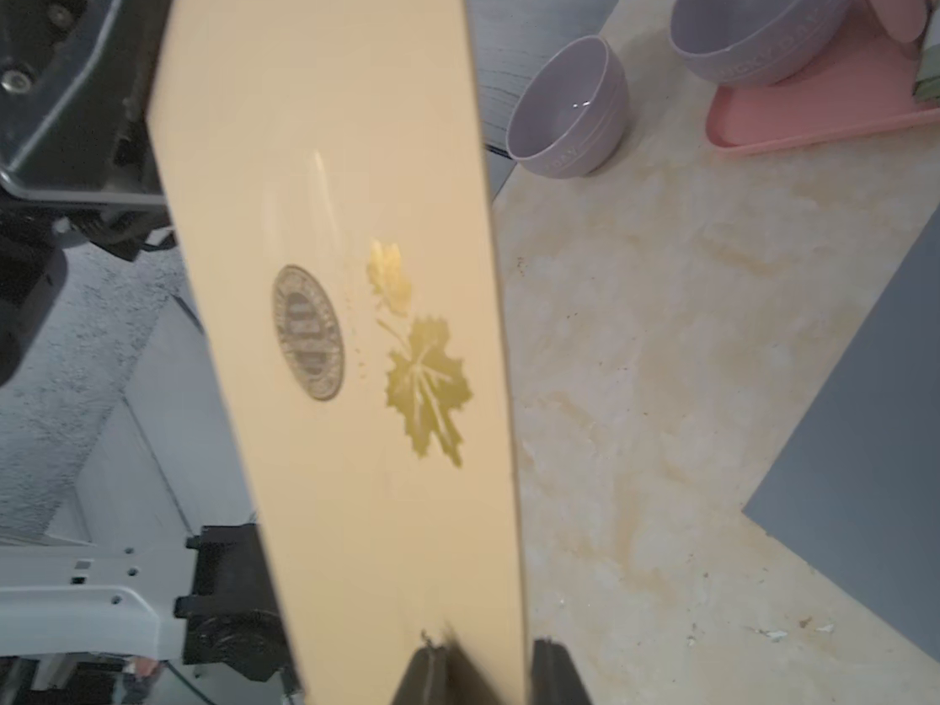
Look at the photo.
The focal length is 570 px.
Pointing the fingers straight at the round wax seal seen at (310, 331) calls for a shift of 0.04 metres left and 0.04 metres up.
Relative to the end effector, the gold leaf emblem seen at (429, 386) falls on the left.
In the camera picture, the jaws need to travel toward the gold leaf emblem seen at (429, 386) by going up.
